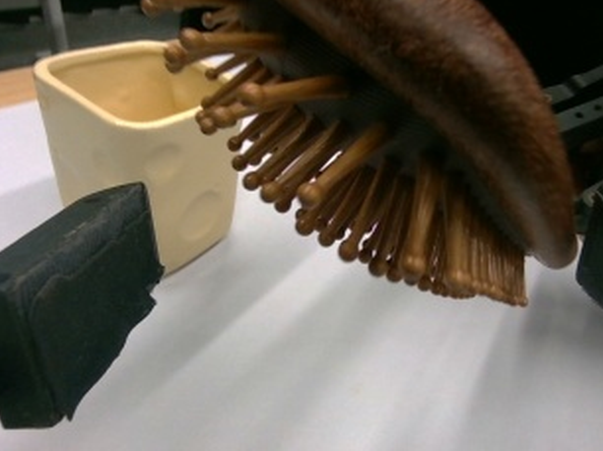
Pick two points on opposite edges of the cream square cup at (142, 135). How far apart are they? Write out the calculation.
True size: about 13.3 cm
Edge pixels: (122, 43), (172, 270)
Size in the image = sqrt((172 - 122)^2 + (270 - 43)^2) = 232 px
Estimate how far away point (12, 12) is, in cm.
143.1
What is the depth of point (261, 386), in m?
0.23
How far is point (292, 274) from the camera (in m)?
0.29
